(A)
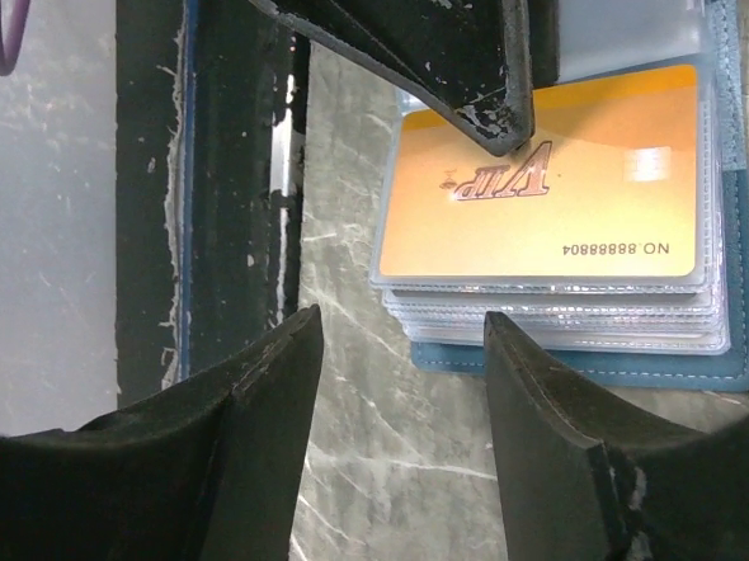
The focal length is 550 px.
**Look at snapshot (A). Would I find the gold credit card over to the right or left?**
right

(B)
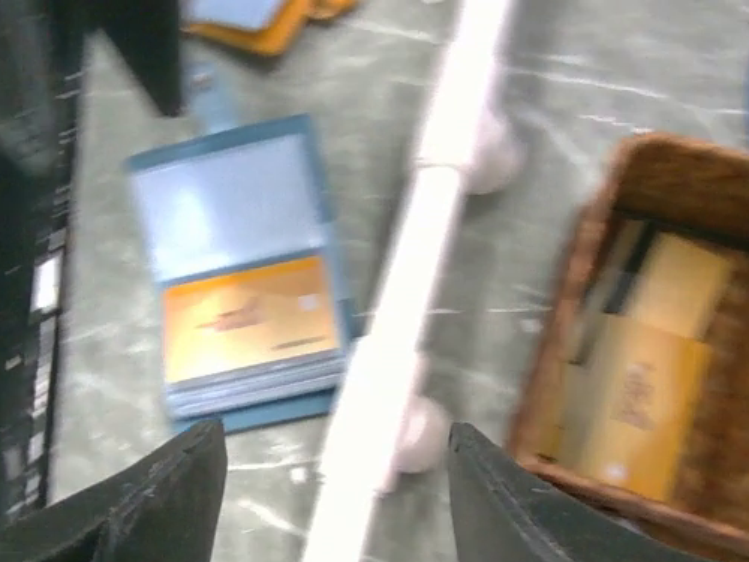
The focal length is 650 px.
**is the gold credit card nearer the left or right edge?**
left

